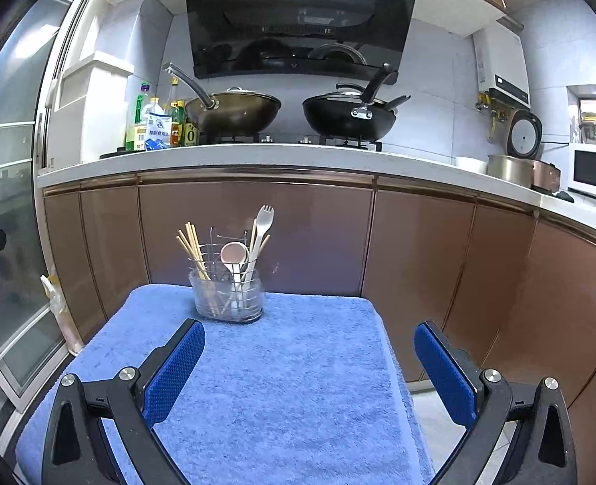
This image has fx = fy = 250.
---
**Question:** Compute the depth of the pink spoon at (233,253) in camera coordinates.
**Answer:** about 0.456 metres

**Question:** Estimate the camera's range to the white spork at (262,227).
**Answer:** about 0.426 metres

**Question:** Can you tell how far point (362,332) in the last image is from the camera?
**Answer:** about 0.443 metres

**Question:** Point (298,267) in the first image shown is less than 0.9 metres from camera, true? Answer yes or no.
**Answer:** yes

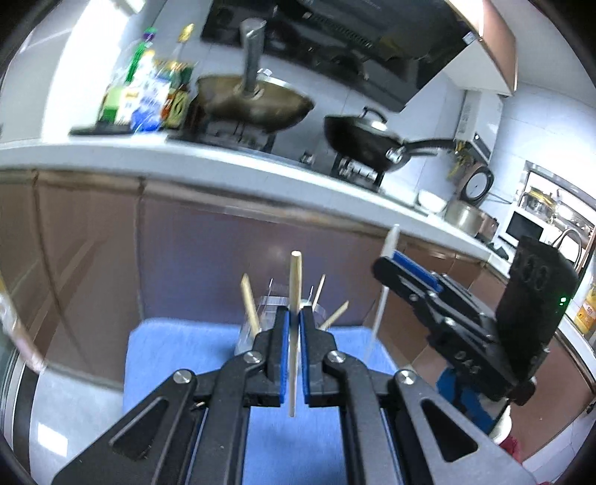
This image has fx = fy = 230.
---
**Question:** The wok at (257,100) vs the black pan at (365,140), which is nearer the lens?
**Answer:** the wok

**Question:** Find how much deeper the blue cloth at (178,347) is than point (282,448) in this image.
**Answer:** about 0.109 metres

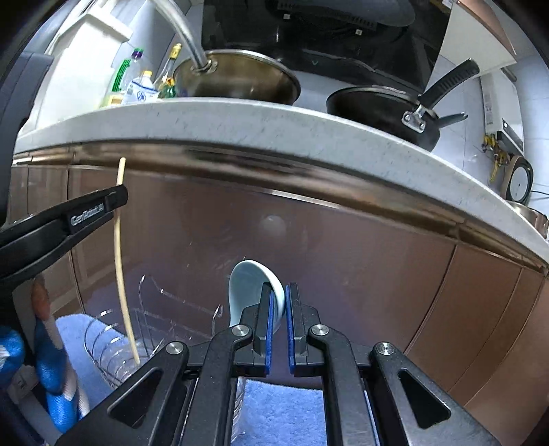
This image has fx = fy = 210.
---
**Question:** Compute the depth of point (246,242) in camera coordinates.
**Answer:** about 0.204 metres

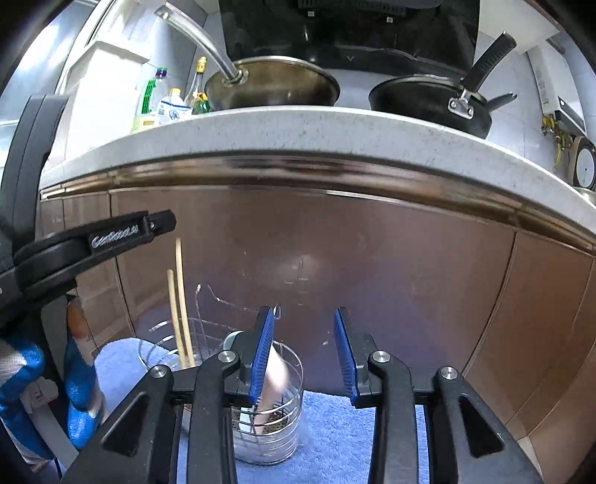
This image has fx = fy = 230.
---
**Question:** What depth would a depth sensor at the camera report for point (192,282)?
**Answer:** about 0.265 metres

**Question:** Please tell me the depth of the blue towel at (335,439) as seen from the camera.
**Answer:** about 0.200 metres

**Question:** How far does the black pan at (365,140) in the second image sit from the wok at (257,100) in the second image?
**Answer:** about 0.320 metres

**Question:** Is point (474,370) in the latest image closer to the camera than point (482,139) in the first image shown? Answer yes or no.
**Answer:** yes

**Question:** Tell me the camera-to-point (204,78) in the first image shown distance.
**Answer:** about 0.890 metres

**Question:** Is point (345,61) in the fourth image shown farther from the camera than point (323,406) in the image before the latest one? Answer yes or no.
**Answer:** yes

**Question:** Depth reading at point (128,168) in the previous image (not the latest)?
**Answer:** about 0.188 metres

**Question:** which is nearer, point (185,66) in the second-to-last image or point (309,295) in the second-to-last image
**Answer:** point (309,295) in the second-to-last image

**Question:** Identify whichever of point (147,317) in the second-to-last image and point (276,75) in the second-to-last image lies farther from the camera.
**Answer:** point (276,75) in the second-to-last image

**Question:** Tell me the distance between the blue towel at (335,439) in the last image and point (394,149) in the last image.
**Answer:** about 0.312 metres

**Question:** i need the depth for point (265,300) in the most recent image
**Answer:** about 0.253 metres

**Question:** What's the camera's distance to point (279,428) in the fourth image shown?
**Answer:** about 0.143 metres

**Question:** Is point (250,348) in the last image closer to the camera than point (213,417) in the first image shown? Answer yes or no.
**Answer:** yes

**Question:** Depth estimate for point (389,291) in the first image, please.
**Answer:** about 0.587 metres

